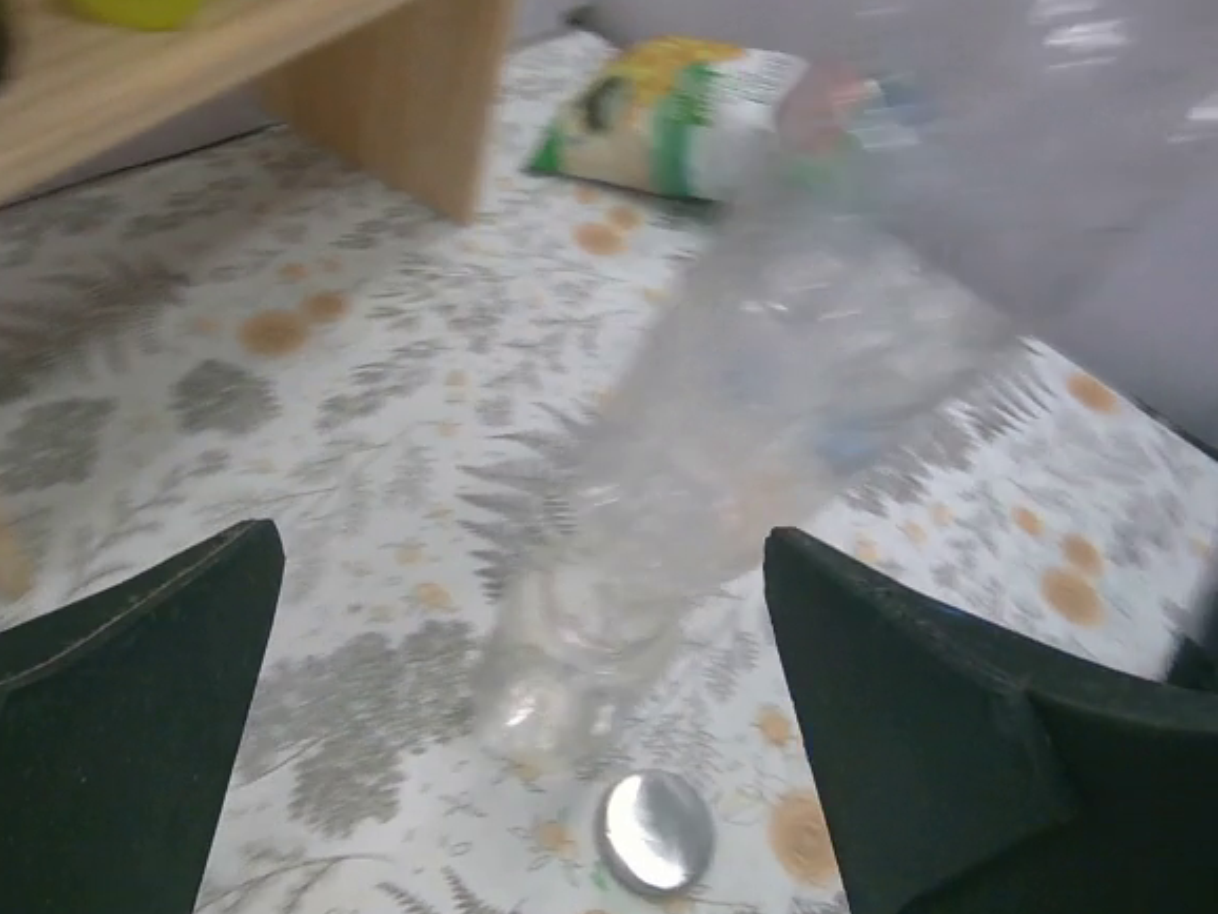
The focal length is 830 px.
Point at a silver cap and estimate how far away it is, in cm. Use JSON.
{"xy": [654, 824], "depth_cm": 38.1}
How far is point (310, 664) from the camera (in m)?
0.398
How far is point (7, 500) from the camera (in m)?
0.416
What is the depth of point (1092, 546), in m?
0.551
